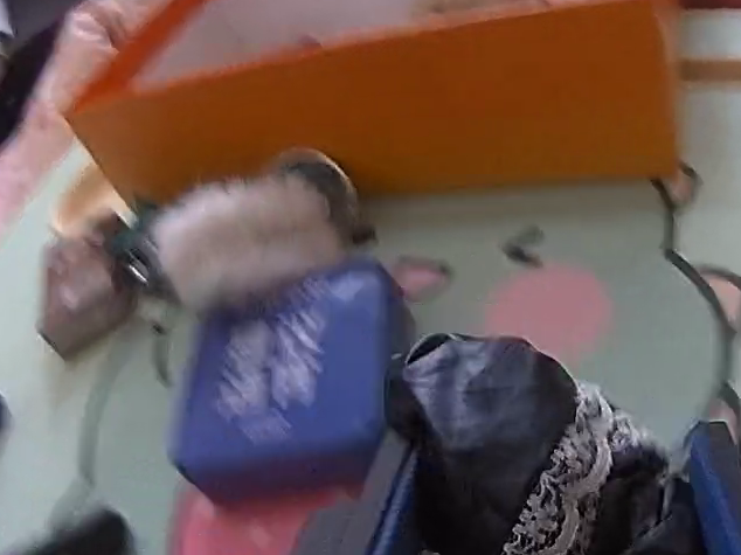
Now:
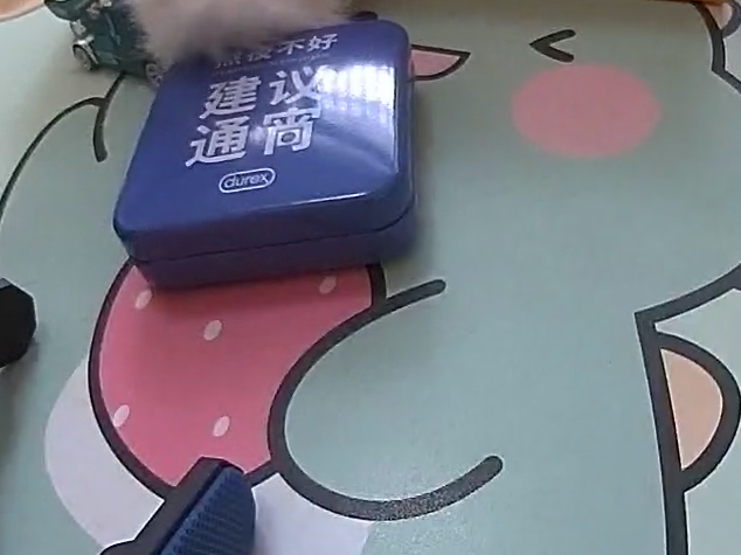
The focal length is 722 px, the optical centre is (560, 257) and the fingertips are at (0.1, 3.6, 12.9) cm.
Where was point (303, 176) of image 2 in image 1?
[308, 415]
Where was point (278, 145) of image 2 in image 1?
[287, 391]
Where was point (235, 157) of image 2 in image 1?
[254, 400]
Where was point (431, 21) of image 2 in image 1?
[420, 234]
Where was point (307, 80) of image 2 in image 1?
[308, 327]
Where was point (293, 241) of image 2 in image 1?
[308, 466]
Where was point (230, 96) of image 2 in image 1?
[248, 344]
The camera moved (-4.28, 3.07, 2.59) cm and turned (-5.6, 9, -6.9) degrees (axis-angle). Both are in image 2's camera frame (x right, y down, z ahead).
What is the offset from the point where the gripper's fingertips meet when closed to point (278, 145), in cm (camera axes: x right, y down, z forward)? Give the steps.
Match in image 1: (287, 391)
Lens distortion: too large to triangulate
Depth by eye ≈ 13.7 cm
Right of the camera ≈ -5.7 cm
Down from the camera ≈ -2.3 cm
Offset = (right, down, depth) - fingertips = (-5.7, -2.3, 13.7) - (0.1, 3.6, 12.9) = (-5.8, -5.9, 0.8) cm
Between the fingers? no
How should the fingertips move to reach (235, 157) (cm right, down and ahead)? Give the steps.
Match in image 1: (254, 400)
Lens distortion: too large to triangulate
Depth by eye ≈ 13.6 cm
Right of the camera ≈ -6.7 cm
Down from the camera ≈ -2.1 cm
Offset = (right, down, depth) - fingertips = (-6.7, -2.1, 13.6) - (0.1, 3.6, 12.9) = (-6.8, -5.7, 0.7) cm
Between the fingers? no
